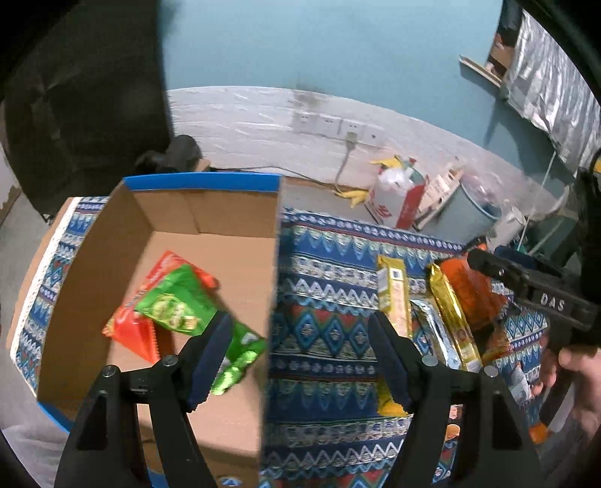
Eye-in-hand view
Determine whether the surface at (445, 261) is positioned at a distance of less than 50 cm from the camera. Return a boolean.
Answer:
true
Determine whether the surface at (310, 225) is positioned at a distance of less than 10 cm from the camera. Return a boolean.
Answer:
false
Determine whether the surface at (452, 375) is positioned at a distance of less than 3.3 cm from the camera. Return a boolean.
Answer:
false
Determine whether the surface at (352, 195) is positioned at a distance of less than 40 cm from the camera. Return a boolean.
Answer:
false
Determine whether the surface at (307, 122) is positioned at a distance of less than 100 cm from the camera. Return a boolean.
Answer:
true
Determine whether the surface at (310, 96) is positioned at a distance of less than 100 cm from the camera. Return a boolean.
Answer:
true
